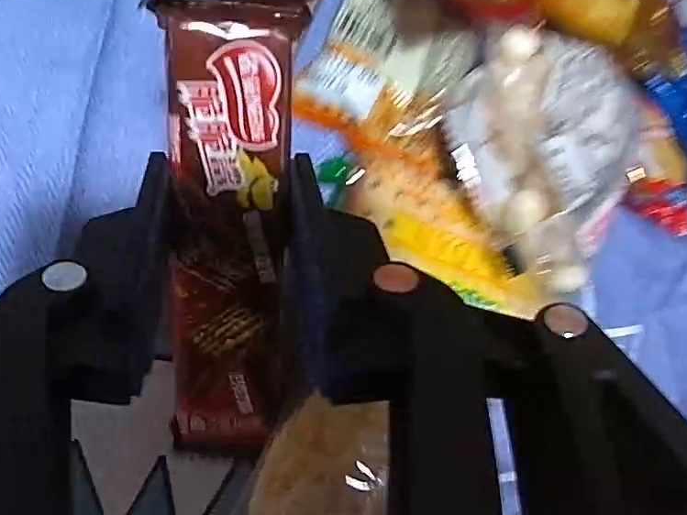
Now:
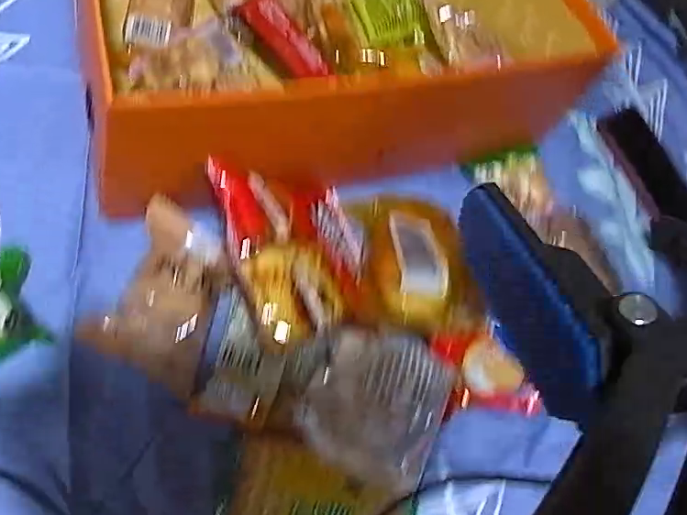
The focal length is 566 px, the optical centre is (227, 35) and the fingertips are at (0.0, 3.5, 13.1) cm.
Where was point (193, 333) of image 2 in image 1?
out of view
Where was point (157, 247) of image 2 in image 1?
out of view
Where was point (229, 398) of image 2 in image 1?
[346, 86]
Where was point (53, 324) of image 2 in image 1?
out of view
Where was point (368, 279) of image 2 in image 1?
out of view
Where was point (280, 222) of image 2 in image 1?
out of view
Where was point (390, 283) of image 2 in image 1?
out of view
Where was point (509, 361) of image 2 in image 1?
[676, 147]
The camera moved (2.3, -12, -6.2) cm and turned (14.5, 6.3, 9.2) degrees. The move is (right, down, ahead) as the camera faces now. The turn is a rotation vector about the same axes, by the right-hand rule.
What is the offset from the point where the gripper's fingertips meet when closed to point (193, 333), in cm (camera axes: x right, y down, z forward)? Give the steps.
Match in image 1: out of view, so can't triangulate
Estimated depth ≈ 24.1 cm
Right of the camera ≈ -1.6 cm
Down from the camera ≈ 14.1 cm
Offset = (right, down, depth) - fingertips = (-1.6, 14.1, 24.1) - (0.0, 3.5, 13.1) = (-1.6, 10.6, 11.0) cm
Would closing now pinch that exact spot? no
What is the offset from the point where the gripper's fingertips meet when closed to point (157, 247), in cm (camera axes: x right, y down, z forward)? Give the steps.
Match in image 1: out of view, so can't triangulate
Estimated depth ≈ 26.4 cm
Right of the camera ≈ -3.5 cm
Down from the camera ≈ 10.5 cm
Offset = (right, down, depth) - fingertips = (-3.5, 10.5, 26.4) - (0.0, 3.5, 13.1) = (-3.5, 7.0, 13.3) cm
Would closing now pinch that exact spot? no
